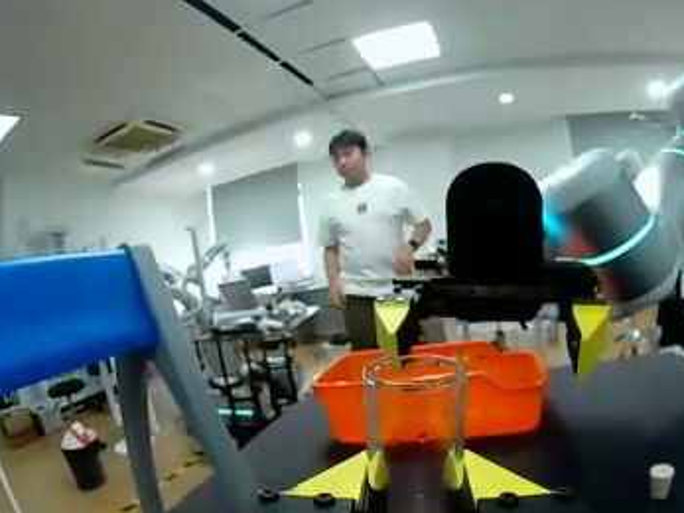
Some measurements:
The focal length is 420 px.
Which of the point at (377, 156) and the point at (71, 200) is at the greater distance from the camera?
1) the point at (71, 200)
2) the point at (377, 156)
2
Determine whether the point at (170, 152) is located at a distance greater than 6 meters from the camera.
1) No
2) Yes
1
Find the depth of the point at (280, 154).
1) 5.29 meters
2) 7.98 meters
1
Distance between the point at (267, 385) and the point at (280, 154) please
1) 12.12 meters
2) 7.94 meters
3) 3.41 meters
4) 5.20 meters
3
